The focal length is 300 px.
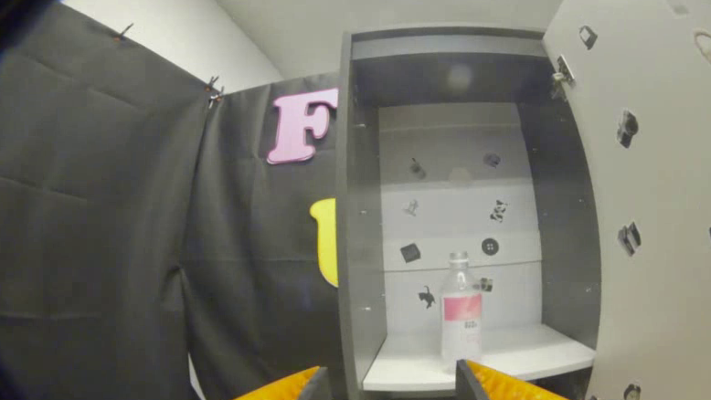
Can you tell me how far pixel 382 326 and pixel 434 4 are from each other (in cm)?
242.7

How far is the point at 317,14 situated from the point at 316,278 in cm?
231.2

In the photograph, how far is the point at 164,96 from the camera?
964 millimetres

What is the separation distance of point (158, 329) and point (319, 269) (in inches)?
25.67

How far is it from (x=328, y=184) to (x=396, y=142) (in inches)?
13.12

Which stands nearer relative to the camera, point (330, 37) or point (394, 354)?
point (394, 354)

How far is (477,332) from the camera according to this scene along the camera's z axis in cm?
34.4

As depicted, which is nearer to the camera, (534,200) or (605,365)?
(605,365)

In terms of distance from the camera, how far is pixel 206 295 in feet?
3.05

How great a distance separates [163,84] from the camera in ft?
3.14

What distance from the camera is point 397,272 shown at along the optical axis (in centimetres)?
61.5

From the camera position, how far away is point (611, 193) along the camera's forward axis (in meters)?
0.28

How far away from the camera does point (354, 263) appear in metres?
0.39

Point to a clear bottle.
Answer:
(461,308)

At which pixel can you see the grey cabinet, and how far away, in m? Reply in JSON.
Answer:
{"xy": [357, 253], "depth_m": 0.418}

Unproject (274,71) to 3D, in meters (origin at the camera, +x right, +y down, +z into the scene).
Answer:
(-0.846, -1.468, 2.618)

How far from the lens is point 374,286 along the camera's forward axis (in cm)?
50.6

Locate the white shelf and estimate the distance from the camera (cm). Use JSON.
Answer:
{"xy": [403, 372], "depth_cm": 37.3}

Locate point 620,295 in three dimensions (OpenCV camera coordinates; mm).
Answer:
(334, 134, 238)

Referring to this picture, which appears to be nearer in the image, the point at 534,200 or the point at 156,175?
the point at 534,200
